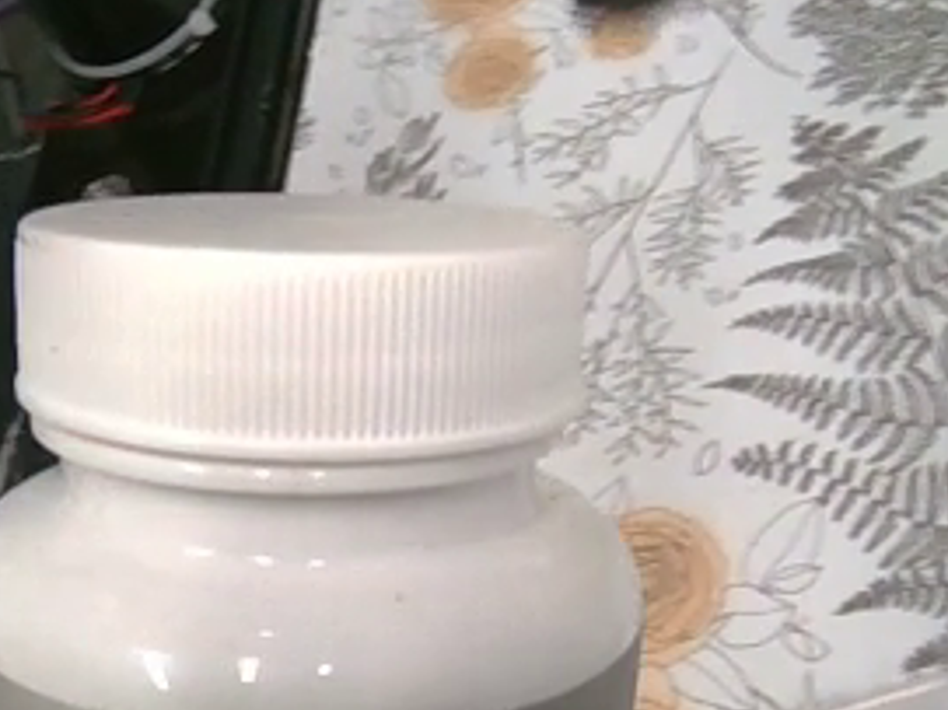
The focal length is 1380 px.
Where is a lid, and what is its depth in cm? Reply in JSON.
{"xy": [222, 323], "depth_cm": 7.9}
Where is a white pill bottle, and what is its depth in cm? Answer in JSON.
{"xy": [299, 645], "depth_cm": 8.1}
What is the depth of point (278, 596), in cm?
8.2
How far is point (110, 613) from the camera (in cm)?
8.4
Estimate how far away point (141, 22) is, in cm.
43.7
